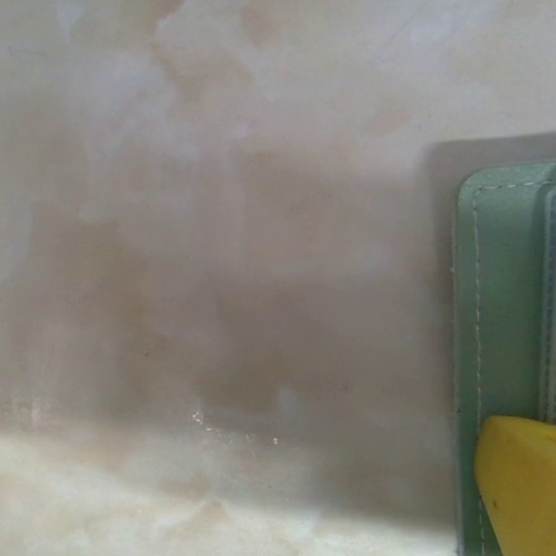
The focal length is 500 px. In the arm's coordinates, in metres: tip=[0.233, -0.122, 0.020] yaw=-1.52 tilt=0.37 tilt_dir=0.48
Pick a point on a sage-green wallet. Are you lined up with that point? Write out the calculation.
Sage-green wallet: pixel (530, 328)
Spot straight below the gripper: (238, 411)
Gap right in the image ≈ 0.052 m
Gap up in the image ≈ 0.022 m
Image right, in the arm's axes = (cos(yaw), sin(yaw)) = (cos(-1.52), sin(-1.52)) = (0.051, -0.999)
Image up, in the arm's axes = (-sin(yaw), cos(yaw)) = (0.999, 0.051)
Move = gap right · image right + gap up · image up = 0.052 · (0.051, -0.999) + 0.022 · (0.999, 0.051) = (0.025, -0.051) m
Goal = tip + move = (0.233, -0.122) + (0.025, -0.051) = (0.258, -0.173) m
Distance to move = √(0.025² + (-0.051)²) = 0.057 m
Lined up (within 0.02 m)? 0.057 ≥ 0.02, so no
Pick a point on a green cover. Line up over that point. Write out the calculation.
Green cover: pixel (499, 251)
Spot straight below the gripper: (238, 411)
Gap right in the image ≈ 0.047 m
Gap up in the image ≈ 0.036 m
Image right, in the arm's axes = (cos(yaw), sin(yaw)) = (cos(-1.52), sin(-1.52)) = (0.051, -0.999)
Image up, in the arm's axes = (-sin(yaw), cos(yaw)) = (0.999, 0.051)
Move = gap right · image right + gap up · image up = 0.047 · (0.051, -0.999) + 0.036 · (0.999, 0.051) = (0.038, -0.045) m
Goal = tip + move = (0.233, -0.122) + (0.038, -0.045) = (0.271, -0.167) m
Distance to move = √(0.038² + (-0.045)²) = 0.059 m
Lined up to begin with (within 0.02 m)? 0.059 ≥ 0.02, so no
